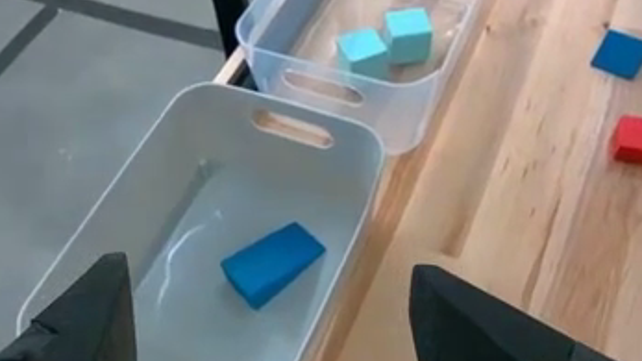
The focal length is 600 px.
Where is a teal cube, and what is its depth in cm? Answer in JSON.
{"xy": [406, 21], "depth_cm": 45.4}
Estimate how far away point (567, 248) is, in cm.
36.6
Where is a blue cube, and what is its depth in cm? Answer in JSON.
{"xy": [624, 52], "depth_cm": 43.2}
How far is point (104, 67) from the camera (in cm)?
178.2
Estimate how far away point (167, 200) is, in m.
0.399
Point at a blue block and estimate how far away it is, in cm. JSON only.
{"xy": [271, 261], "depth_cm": 37.1}
